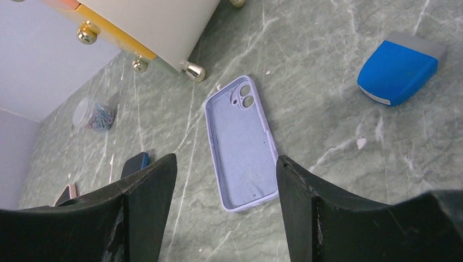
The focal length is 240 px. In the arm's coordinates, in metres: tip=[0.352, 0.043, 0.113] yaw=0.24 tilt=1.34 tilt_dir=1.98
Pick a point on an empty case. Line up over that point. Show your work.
Empty case: pixel (240, 131)
Going straight down, the gripper lands at: (294, 185)
Offset right in the image ≈ -0.057 m
Offset up in the image ≈ 0.069 m
Image right, in the arm's axes = (cos(yaw), sin(yaw)) = (cos(0.24), sin(0.24)) = (0.971, 0.238)
Image up, in the arm's axes = (-sin(yaw), cos(yaw)) = (-0.238, 0.971)
Move = offset right × image right + offset up × image up = -0.057 × (0.971, 0.238) + 0.069 × (-0.238, 0.971) = (-0.072, 0.053) m
Goal = tip + move = (0.352, 0.043) + (-0.072, 0.053) = (0.280, 0.096) m
Distance to move = √((-0.072)² + 0.053²) = 0.089 m
Lined up to begin with (within 0.02 m)? 0.089 ≥ 0.02, so no
